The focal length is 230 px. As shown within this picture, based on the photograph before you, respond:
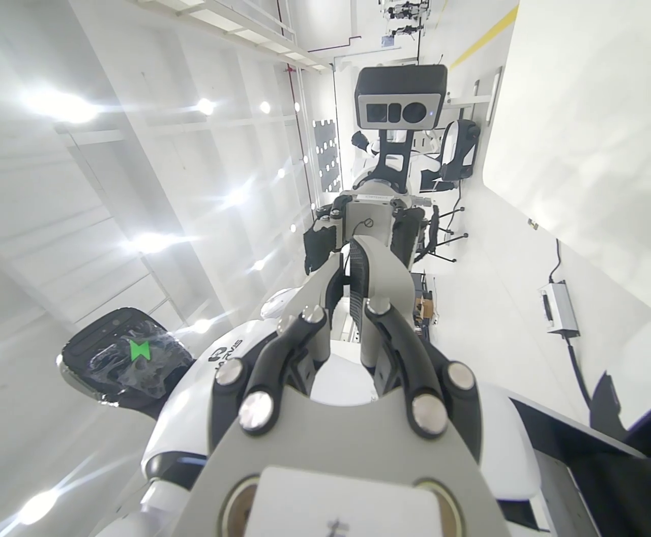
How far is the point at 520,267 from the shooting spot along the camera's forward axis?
1.668 meters

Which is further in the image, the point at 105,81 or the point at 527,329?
the point at 105,81

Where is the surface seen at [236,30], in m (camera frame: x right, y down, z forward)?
(-2.028, -4.119, 4.230)

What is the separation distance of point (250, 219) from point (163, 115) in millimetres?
2325

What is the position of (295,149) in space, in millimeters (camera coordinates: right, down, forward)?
(-1489, -3034, 6755)

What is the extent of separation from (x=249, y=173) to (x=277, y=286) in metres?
2.983

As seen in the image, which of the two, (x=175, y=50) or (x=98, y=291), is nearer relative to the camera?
(x=98, y=291)

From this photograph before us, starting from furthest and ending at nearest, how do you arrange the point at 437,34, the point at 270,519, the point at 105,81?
the point at 437,34 → the point at 105,81 → the point at 270,519

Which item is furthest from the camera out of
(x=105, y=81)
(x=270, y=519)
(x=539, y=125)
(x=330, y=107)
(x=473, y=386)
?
(x=330, y=107)

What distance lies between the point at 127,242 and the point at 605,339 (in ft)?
14.930

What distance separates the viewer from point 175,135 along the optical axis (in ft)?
11.579

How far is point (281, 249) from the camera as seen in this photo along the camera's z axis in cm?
657.2

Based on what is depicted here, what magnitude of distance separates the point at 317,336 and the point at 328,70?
8275 mm

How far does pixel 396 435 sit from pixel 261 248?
19.728 ft

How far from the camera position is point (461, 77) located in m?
3.101

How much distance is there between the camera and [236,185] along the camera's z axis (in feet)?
15.601

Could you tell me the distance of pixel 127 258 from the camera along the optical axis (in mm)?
3017

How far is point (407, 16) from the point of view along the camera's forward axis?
5.324 metres

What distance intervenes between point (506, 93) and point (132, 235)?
415.7 cm

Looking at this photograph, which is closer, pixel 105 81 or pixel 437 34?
pixel 105 81

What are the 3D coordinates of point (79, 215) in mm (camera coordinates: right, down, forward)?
(-2944, -391, 2508)

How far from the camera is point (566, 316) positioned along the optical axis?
3.820 feet

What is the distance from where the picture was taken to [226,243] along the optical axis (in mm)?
4623
